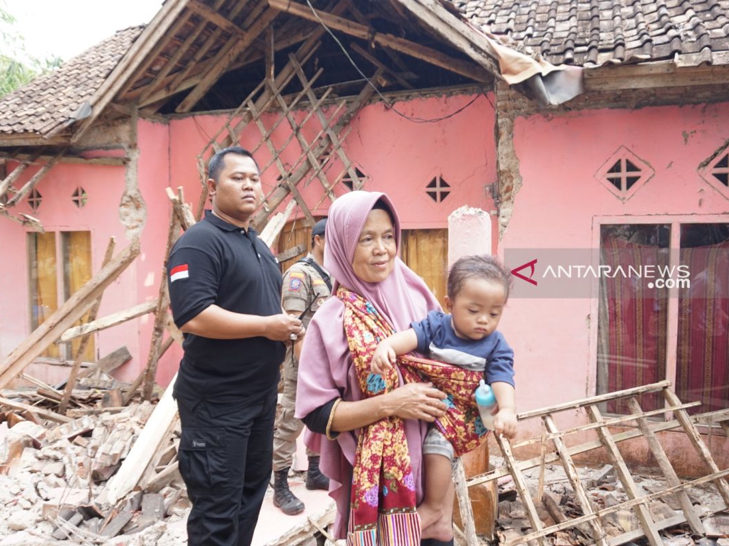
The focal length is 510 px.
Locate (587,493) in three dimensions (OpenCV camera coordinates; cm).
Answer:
(173, 170, 389)

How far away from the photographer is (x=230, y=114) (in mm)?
6240

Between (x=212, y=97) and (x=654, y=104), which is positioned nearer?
(x=654, y=104)

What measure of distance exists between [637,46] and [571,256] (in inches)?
68.7

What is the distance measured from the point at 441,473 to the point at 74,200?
667 cm

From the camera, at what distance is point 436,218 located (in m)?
5.27

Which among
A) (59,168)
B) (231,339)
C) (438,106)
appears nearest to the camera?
(231,339)

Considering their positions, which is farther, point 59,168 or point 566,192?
point 59,168

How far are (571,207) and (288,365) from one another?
2.82 m

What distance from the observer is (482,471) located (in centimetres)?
330

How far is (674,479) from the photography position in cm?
343

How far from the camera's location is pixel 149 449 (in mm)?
3731

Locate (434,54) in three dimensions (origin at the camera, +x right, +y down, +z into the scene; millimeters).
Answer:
(675, -2093, 4864)

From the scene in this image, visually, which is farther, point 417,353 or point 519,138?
point 519,138

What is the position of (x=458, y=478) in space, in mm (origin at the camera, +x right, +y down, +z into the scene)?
(398, 870, 2153)

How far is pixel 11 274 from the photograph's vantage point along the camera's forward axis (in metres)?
7.14

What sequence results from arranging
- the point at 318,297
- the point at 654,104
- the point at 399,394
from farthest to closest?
the point at 654,104 → the point at 318,297 → the point at 399,394

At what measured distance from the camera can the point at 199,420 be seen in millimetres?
2153

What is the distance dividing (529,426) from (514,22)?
3763 millimetres

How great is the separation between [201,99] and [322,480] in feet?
17.0

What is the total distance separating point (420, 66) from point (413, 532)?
518 cm

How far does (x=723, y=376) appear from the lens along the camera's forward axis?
4283mm

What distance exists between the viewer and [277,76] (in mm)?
5842
